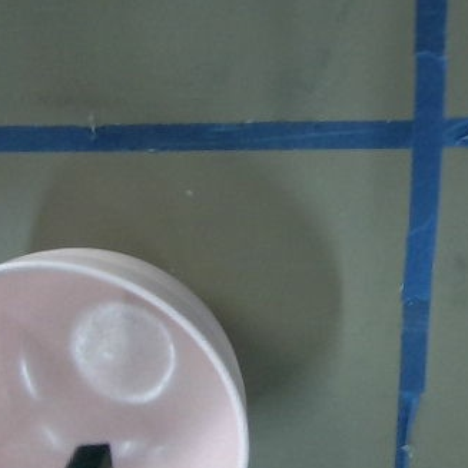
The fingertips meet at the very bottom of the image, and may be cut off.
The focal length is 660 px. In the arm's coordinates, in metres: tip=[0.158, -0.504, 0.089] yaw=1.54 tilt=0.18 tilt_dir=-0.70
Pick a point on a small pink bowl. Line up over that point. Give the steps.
Small pink bowl: at (50, 351)
Going straight down, the gripper lands at: (323, 311)
Gap right in the picture ~ -0.108 m
Gap up in the picture ~ -0.020 m
Picture right, in the arm's axes = (cos(yaw), sin(yaw)) = (cos(1.54), sin(1.54)) = (0.031, 1.000)
Picture up, in the arm's axes = (-sin(yaw), cos(yaw)) = (-1.000, 0.031)
Move = gap right * picture right + gap up * picture up = -0.108 * (0.031, 1.000) + (-0.020) * (-1.000, 0.031) = (0.017, -0.109) m
Goal = tip + move = (0.158, -0.504) + (0.017, -0.109) = (0.175, -0.613) m
Length of the move = sqrt(0.017**2 + (-0.109)**2) = 0.110 m
Lined up before moving (within 0.02 m)? 0.110 >= 0.02, so no
